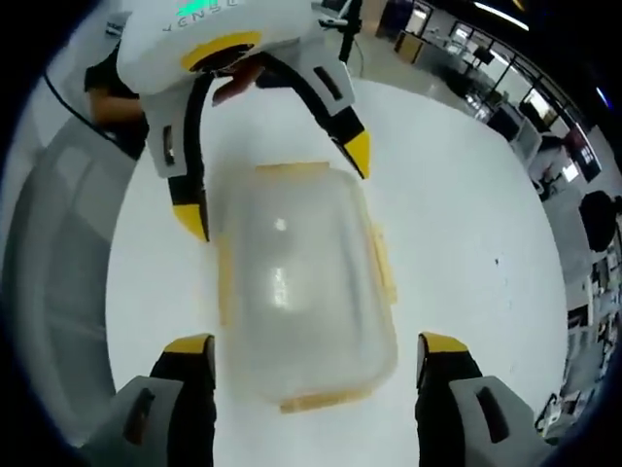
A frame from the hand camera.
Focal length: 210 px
what is distance of the point at (431, 135) to the camera
around 34.6 centimetres
Let me know the depth of the point at (193, 225).
around 13.7 centimetres
Looking from the camera, how much further away is the point at (413, 176) than the point at (237, 398)?
around 13.6 centimetres
From this vantage point, how far off is the point at (318, 373)?
around 16.7 centimetres
